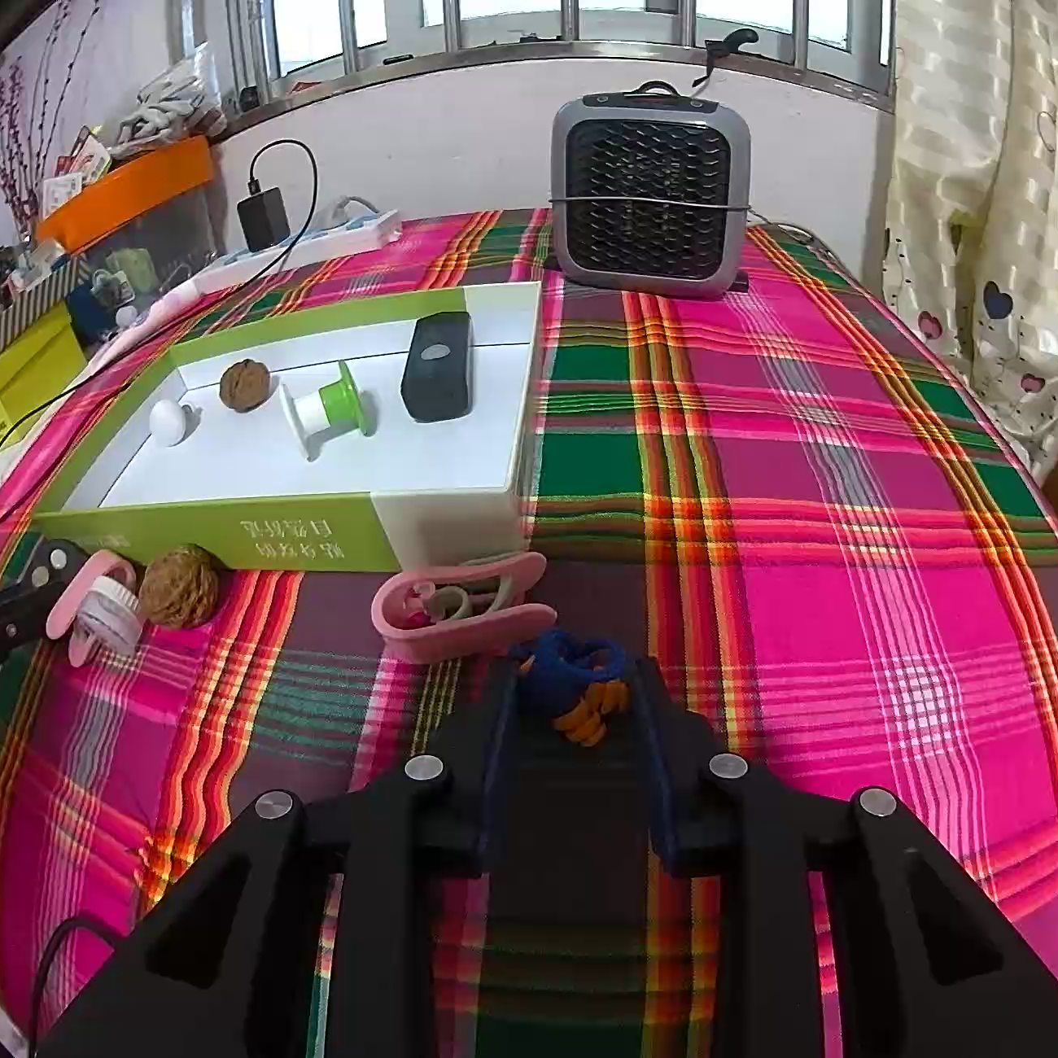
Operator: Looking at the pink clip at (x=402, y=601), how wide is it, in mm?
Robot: Roughly 24 millimetres
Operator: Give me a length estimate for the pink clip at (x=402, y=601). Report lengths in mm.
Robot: Roughly 41 millimetres
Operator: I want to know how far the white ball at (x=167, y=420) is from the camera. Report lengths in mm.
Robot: Roughly 194 millimetres
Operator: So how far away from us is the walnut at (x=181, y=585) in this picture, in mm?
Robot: Roughly 125 millimetres
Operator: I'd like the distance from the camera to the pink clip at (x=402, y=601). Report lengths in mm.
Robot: Roughly 130 millimetres
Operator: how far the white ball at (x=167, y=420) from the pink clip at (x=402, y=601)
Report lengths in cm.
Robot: Roughly 19.5 centimetres
